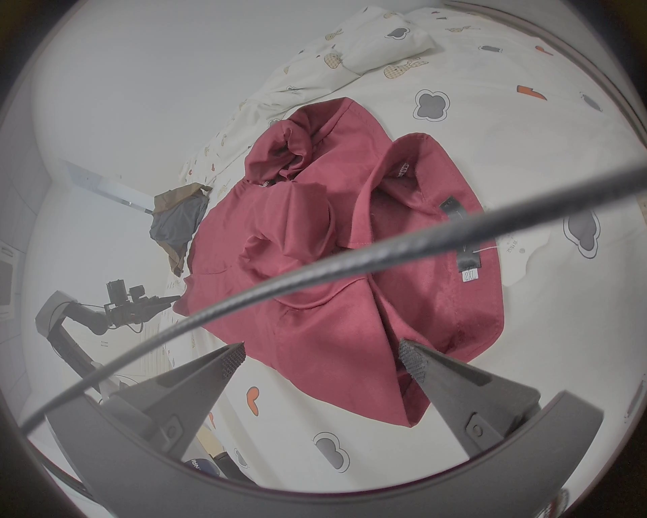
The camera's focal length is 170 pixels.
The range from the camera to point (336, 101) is 19.6 cm.
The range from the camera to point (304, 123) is 22.2 cm.
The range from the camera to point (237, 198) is 38.4 cm.
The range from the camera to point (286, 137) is 19.5 cm.
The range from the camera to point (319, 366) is 10.7 cm.
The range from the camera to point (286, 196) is 13.1 cm.
